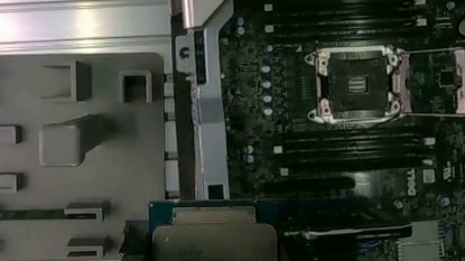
- true width of the square processor socket seen at 357,86: 8.1 cm
- the square processor socket seen at 357,86 distance to camera: 44.0 cm
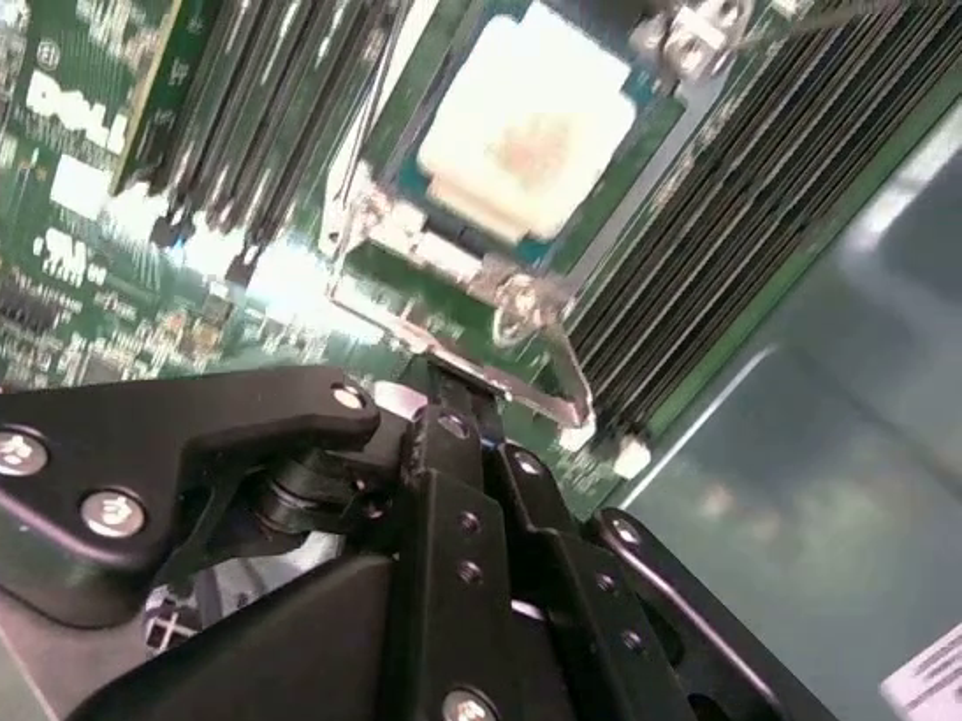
- the square processor socket seen at 533,118 distance to camera: 17.1 cm
